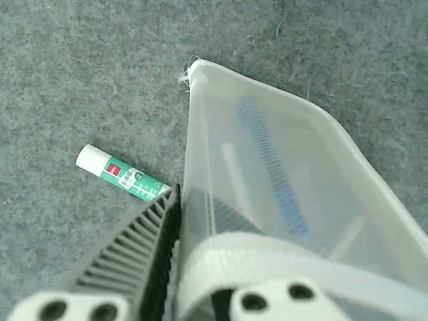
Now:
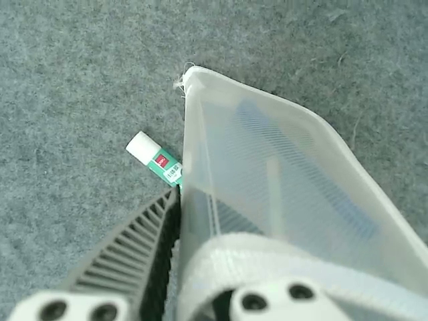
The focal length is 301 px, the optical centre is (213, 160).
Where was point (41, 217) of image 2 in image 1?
[11, 246]
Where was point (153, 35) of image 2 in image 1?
[82, 46]
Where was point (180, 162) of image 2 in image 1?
[135, 167]
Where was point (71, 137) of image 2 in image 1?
[22, 163]
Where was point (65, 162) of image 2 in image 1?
[22, 190]
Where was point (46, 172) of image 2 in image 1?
[6, 203]
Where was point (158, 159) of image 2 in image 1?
[110, 168]
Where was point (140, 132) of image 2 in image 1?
[87, 145]
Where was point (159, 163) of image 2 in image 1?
[111, 172]
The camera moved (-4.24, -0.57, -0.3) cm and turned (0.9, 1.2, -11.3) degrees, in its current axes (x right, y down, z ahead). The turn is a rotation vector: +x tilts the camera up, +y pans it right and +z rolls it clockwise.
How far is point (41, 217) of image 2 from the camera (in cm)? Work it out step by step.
In image 1: (11, 246)
Lens distortion: small
Corrected for the turn = (11, 246) rotated by (-0.9, -1.2, 11.3) degrees = (-13, 210)
Disparity in x = -13 - 41 = -54 px
Pixels from centre = -13 - 213 = -226 px
Depth = (focal length * move right - pixels from centre * move ahead) / disparity = (301 * (-4.24) - (-226) * (-0.3)) / (-54) = (-1276.24 - 67.8) / (-54) = -1344.04 / (-54) = 24.9 cm
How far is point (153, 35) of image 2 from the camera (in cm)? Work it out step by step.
In image 1: (82, 46)
Lens distortion: small
Corrected for the turn = (82, 46) rotated by (-0.9, -1.2, 11.3) degrees = (100, 26)
Disparity in x = 100 - 153 = -53 px
Pixels from centre = 100 - 213 = -113 px
Depth = (focal length * move right - pixels from centre * move ahead) / disparity = (301 * (-4.24) - (-113) * (-0.3)) / (-53) = (-1276.24 - 33.9) / (-53) = -1310.14 / (-53) = 24.7 cm
